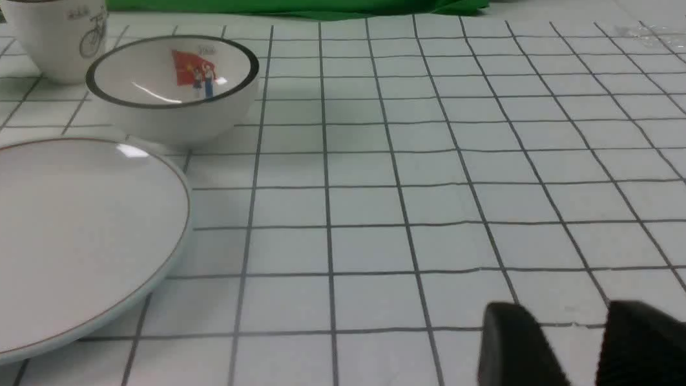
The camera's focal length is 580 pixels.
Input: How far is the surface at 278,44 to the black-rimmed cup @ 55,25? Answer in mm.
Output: 202
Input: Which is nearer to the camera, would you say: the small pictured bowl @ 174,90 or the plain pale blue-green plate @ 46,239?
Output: plain pale blue-green plate
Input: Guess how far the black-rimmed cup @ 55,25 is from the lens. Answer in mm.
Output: 467
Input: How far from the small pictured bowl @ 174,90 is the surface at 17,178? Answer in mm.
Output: 127
